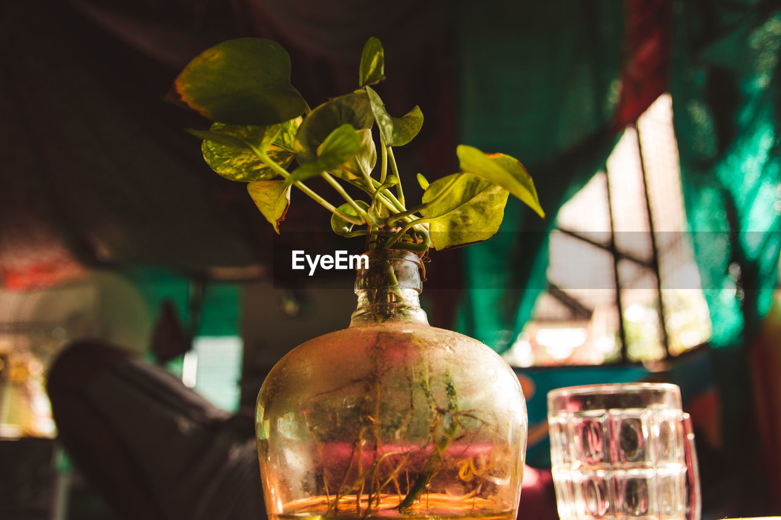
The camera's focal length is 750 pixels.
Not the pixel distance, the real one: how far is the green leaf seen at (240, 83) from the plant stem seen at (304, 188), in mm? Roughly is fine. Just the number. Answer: 56
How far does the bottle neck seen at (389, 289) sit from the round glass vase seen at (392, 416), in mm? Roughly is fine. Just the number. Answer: 67
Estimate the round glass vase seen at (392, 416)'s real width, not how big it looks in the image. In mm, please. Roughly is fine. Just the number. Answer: 117
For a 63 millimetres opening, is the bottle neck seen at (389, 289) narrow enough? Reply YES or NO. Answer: YES
